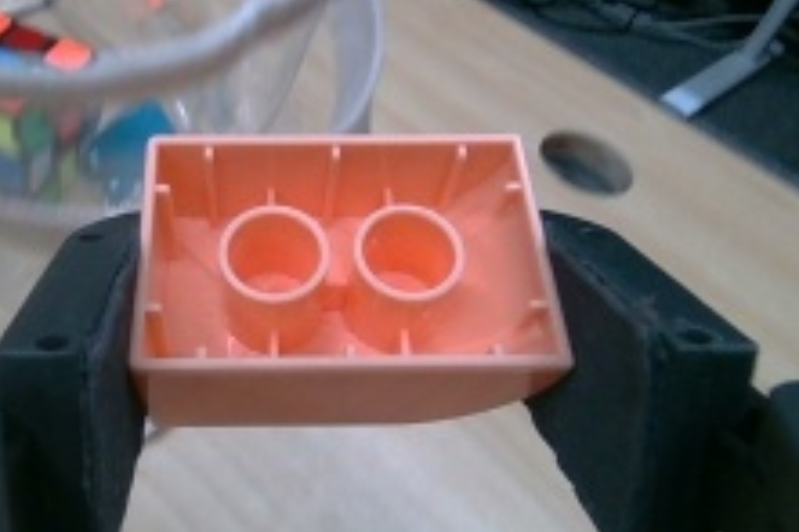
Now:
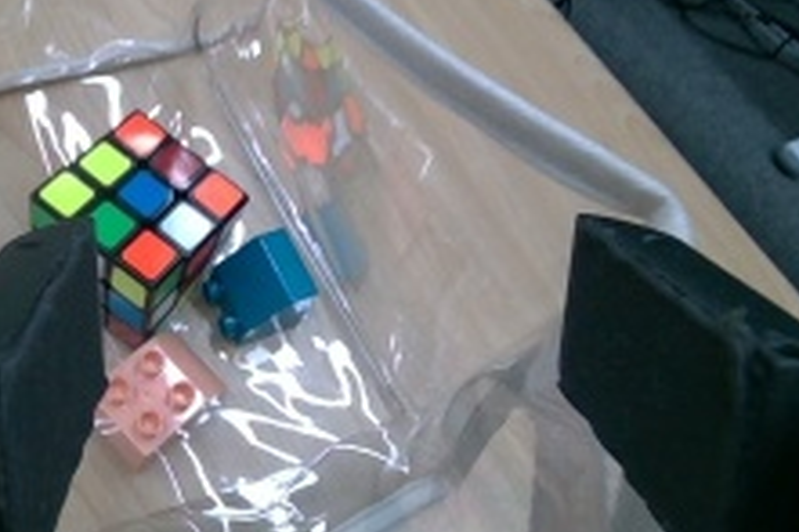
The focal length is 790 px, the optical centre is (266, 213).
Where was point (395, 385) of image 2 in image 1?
hidden
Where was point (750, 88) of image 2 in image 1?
[615, 60]
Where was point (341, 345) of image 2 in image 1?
hidden
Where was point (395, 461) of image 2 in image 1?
hidden
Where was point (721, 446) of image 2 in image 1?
on the gripper
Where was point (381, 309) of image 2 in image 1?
hidden
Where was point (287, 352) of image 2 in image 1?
hidden
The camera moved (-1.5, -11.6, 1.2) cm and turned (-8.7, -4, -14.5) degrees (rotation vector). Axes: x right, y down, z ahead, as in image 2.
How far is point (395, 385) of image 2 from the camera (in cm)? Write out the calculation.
Same point in image 1: hidden, so can't triangulate
Estimated depth: about 33.0 cm
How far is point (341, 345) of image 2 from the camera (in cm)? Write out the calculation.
Same point in image 1: hidden, so can't triangulate
Estimated depth: about 33.3 cm
